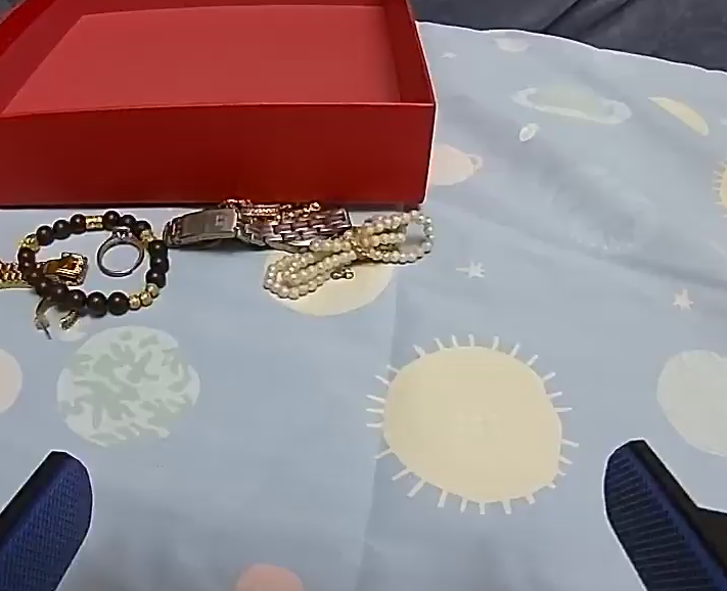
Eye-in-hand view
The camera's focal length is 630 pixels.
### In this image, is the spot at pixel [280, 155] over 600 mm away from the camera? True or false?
False

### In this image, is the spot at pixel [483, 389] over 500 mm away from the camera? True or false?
False

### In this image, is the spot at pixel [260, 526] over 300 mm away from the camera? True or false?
False

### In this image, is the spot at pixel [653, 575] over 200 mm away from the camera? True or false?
False

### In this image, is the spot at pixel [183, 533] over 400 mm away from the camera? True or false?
False

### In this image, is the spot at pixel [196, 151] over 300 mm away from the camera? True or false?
False

